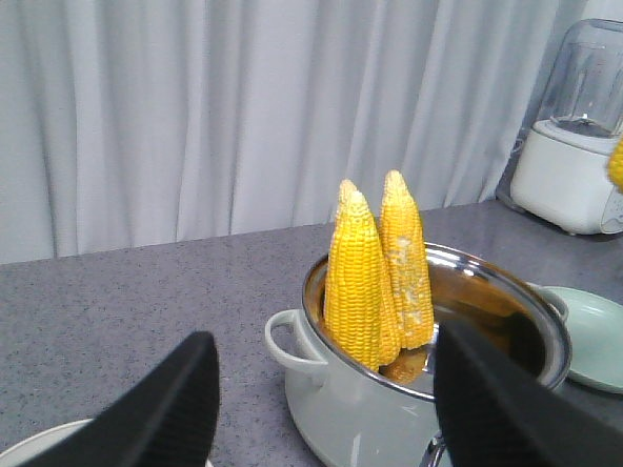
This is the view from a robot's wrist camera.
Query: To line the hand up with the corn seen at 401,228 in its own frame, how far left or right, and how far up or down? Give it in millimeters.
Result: Right: 84mm, down: 119mm
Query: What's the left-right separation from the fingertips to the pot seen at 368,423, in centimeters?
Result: Right: 3.7cm
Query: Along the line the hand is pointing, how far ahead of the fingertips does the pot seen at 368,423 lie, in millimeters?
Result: 210mm
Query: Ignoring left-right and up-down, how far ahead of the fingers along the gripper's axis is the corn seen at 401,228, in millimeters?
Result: 385mm
